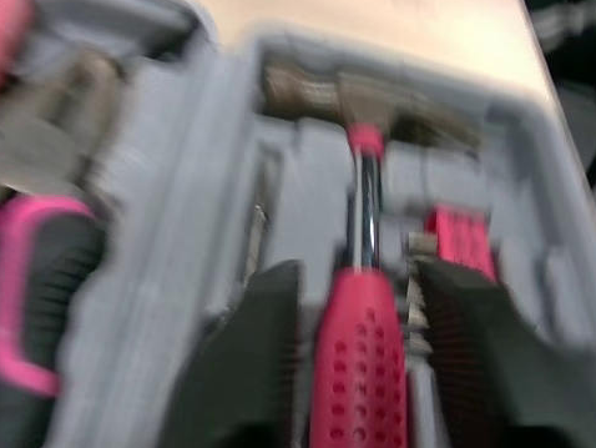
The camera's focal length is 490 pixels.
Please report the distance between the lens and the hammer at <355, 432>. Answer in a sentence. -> In camera coordinates, the hammer at <355, 432> has a depth of 9.9 centimeters.
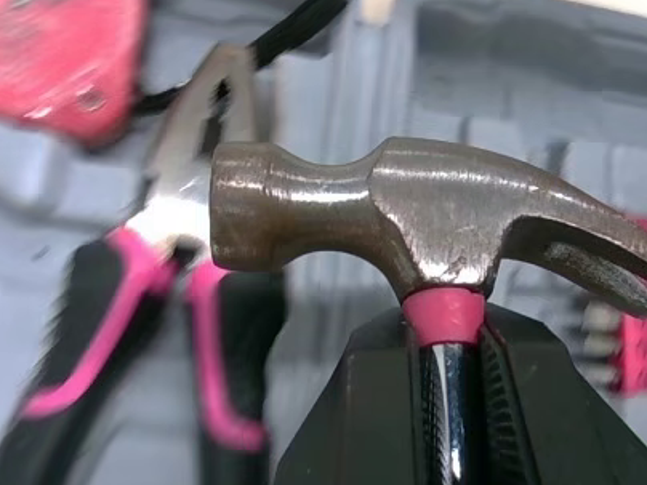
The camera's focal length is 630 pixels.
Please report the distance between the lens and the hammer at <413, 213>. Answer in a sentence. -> In camera coordinates, the hammer at <413, 213> has a depth of 9.1 centimeters.
